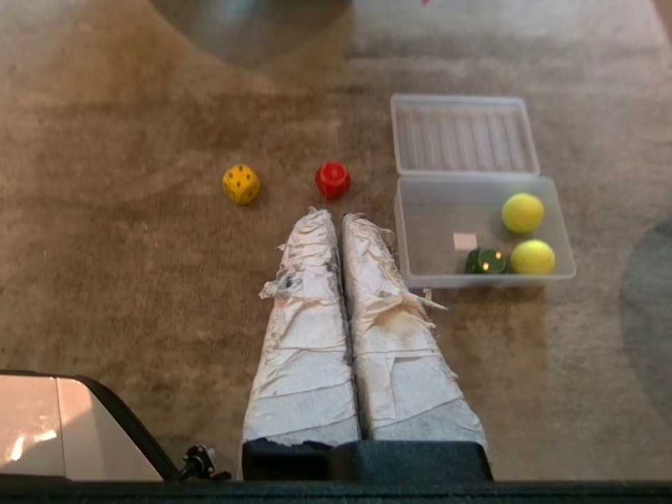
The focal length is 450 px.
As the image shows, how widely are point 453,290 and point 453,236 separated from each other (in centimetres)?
10.0

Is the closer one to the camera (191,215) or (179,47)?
(191,215)

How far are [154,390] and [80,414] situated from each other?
0.25 meters

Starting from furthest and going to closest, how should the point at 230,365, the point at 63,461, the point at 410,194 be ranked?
the point at 410,194
the point at 230,365
the point at 63,461

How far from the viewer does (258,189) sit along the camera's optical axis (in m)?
0.79

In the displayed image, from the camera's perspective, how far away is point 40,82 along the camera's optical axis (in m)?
0.86

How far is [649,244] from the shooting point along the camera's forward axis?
850 mm

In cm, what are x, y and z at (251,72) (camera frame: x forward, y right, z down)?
(91.5, -17.4, -36.9)

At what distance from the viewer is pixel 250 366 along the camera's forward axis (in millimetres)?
692

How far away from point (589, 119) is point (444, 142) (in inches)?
12.43

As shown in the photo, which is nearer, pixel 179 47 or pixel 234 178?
pixel 234 178

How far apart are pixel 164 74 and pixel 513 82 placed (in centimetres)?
72.3

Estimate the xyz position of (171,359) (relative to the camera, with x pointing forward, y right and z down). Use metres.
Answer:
(0.684, -0.257, 0.168)

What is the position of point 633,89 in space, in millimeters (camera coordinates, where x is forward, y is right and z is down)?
(1000, 624, -341)

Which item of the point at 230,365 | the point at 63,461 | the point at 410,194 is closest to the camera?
the point at 63,461

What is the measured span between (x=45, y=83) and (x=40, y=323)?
1.648 ft

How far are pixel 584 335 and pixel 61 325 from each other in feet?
2.80

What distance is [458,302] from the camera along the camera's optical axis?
766 mm

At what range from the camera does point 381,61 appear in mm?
957

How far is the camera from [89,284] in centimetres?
71.6

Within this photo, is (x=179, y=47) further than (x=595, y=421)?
Yes

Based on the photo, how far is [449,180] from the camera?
2.783 ft

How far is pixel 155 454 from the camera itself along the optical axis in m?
0.43
